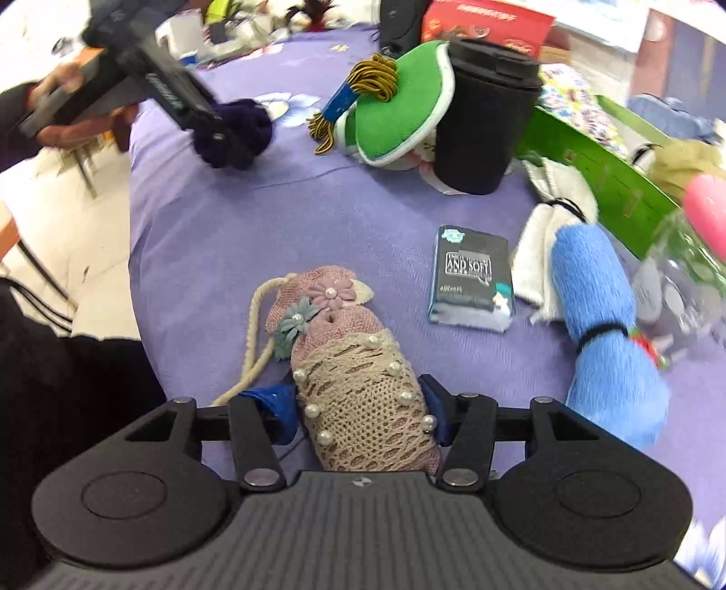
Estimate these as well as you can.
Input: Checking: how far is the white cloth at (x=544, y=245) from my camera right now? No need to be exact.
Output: 21 cm.
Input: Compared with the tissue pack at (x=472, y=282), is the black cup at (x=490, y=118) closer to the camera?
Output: No.
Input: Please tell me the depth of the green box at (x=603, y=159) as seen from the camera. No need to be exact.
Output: 23 cm.
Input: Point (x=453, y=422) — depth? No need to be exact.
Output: 9 cm.
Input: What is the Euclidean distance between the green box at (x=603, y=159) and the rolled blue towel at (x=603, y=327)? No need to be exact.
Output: 18 cm.
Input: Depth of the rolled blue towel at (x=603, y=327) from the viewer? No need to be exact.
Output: 15 cm.
